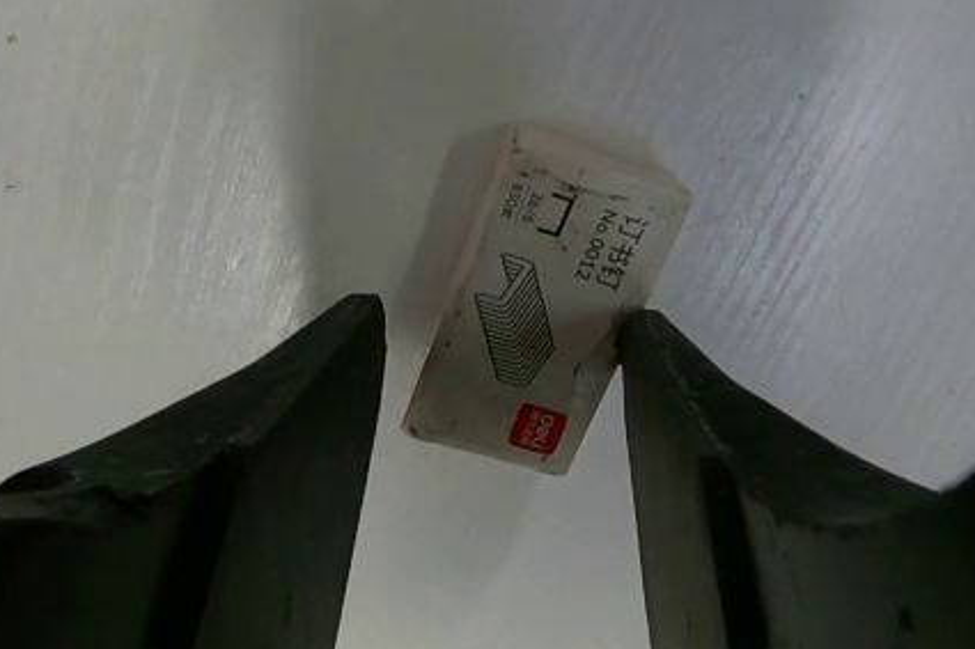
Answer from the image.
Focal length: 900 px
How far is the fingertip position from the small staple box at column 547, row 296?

11 millimeters.

